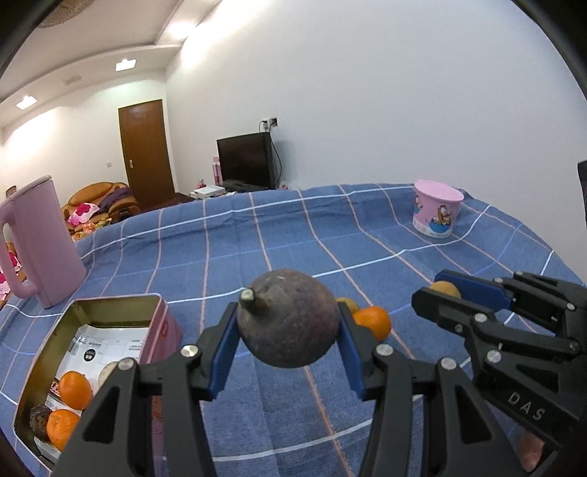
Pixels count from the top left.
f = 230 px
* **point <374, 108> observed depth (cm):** 93.0
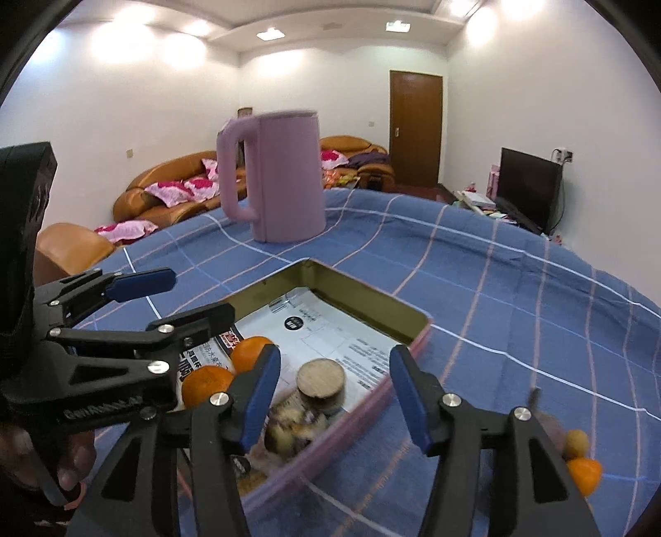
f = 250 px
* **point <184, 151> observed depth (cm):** 256.4
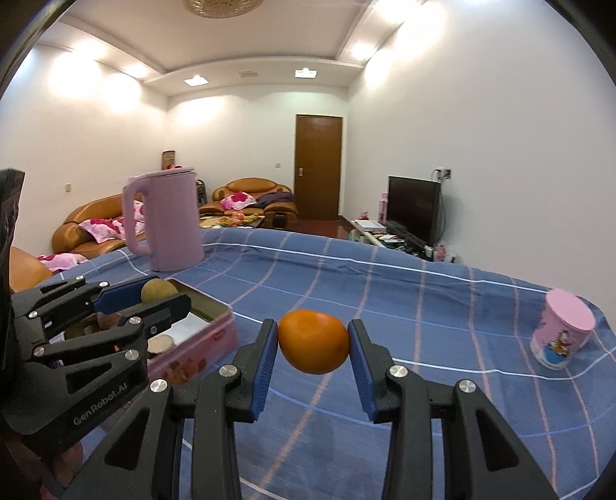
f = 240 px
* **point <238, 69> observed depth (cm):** 275.3
